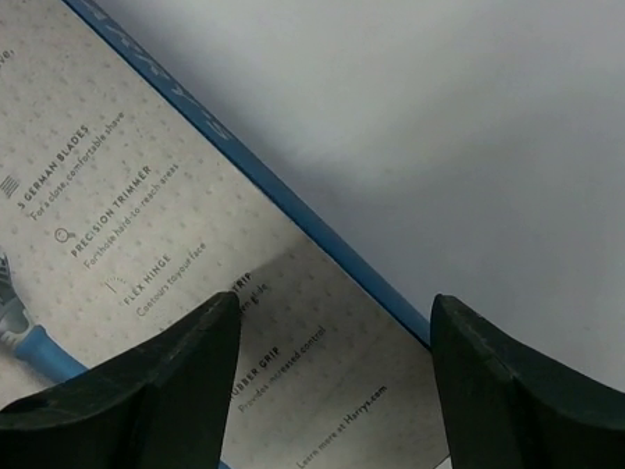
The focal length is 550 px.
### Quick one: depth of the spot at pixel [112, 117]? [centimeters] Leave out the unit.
14.4

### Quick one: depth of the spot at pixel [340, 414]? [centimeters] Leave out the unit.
14.8

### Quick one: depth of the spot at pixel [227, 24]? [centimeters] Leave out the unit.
17.2

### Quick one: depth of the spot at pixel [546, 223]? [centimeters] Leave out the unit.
16.7

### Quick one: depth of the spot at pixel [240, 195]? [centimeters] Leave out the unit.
14.3

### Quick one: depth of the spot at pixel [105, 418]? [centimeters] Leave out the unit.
6.7

